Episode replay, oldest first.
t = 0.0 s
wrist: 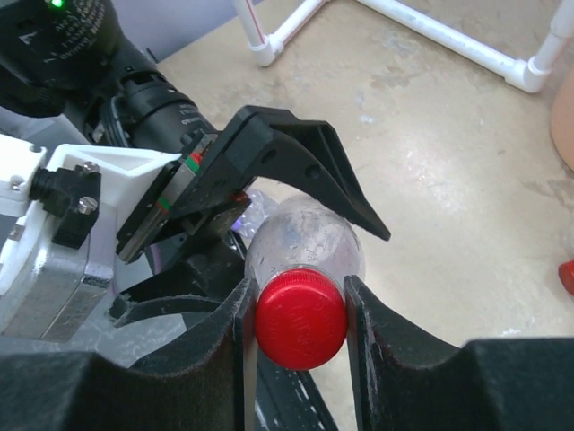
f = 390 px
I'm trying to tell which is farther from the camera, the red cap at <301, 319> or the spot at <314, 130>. the spot at <314, 130>
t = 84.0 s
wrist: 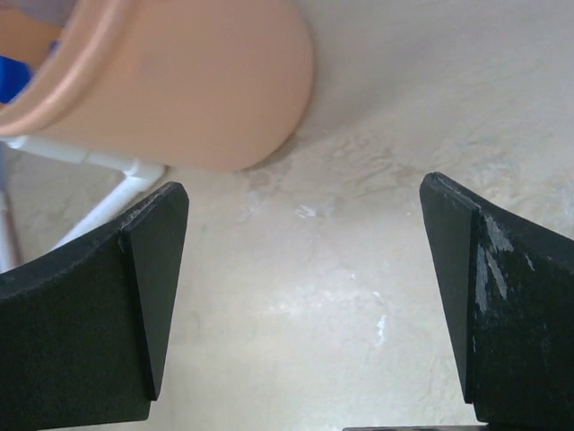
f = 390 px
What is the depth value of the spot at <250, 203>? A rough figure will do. about 45 cm
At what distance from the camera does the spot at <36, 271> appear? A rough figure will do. about 8 cm
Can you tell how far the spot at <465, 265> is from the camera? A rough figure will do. about 10 cm
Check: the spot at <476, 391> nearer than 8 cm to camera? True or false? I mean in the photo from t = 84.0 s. false
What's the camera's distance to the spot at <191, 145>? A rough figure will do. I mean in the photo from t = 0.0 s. about 17 cm
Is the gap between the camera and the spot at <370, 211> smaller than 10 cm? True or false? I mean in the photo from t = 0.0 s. false
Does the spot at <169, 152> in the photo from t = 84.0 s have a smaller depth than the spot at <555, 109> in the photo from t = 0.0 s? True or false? true
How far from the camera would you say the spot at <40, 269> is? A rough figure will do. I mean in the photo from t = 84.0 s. about 8 cm
